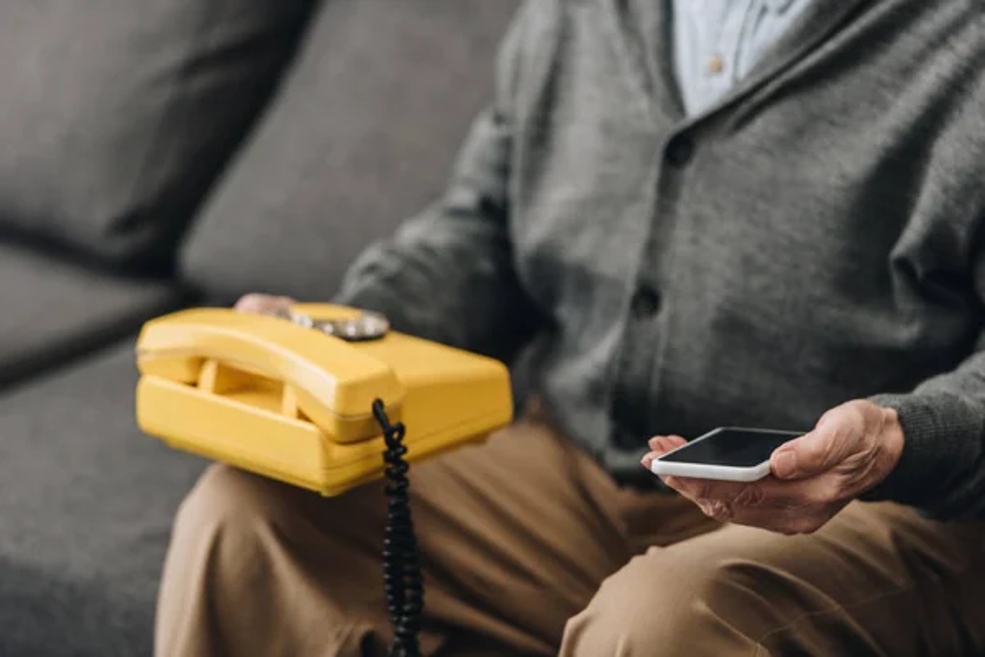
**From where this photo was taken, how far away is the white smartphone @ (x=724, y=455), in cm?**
Roughly 138.6 cm from the viewpoint.

